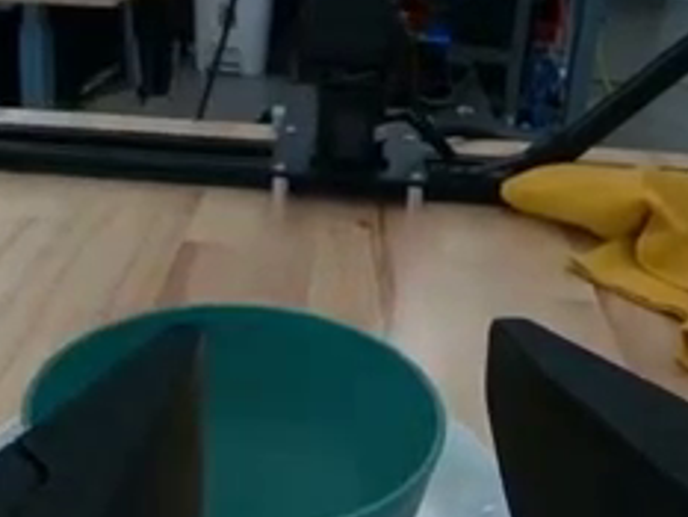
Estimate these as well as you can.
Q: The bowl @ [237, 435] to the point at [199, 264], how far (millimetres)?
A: 251 millimeters
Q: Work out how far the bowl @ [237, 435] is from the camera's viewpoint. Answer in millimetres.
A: 409 millimeters
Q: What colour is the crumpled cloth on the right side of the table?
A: The cloth is yellow.
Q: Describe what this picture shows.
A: A gripper's dark fingers reach over a wooden table with a round green container and a crumpled yellow cloth, with a cluttered room behind.
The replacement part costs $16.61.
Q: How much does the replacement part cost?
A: $16.61
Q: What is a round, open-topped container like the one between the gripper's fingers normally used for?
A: Holding food or other items
